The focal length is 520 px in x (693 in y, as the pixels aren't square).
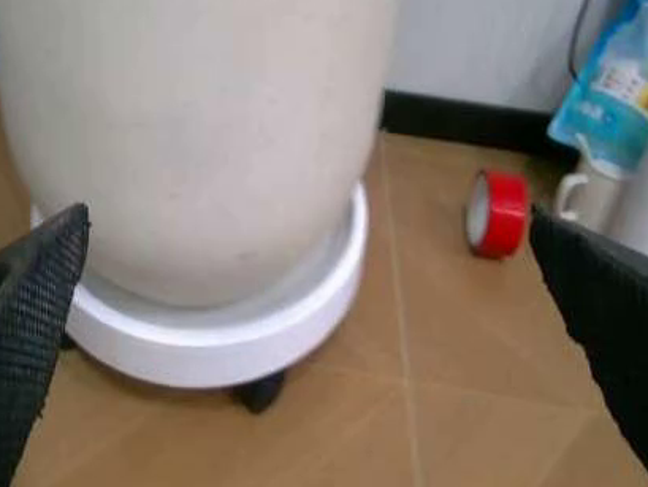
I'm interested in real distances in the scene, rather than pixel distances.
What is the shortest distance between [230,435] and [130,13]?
35.0 centimetres

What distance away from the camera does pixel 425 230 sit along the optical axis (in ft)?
2.603

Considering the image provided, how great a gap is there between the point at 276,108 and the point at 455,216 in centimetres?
51.4

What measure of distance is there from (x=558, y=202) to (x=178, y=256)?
62.1 centimetres

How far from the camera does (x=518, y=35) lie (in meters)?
0.877

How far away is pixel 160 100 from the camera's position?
0.345 metres

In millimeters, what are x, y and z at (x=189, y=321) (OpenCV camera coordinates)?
(-131, 56, 480)

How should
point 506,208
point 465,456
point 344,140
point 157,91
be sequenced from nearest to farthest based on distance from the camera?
point 157,91
point 344,140
point 465,456
point 506,208

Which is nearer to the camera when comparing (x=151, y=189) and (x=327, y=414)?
(x=151, y=189)

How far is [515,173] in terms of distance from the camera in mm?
919

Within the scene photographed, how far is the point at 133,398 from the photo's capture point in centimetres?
54.5

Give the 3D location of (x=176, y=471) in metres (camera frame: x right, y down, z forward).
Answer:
(-0.150, 0.174, 0.506)

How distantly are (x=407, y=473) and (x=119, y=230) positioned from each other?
1.137ft

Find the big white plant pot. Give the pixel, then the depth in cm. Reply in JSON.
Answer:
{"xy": [187, 67], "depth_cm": 33.5}

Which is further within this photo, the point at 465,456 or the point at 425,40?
the point at 425,40

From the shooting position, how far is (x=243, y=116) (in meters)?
0.363

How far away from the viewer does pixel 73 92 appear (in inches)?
14.03

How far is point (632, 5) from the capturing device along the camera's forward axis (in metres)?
0.799
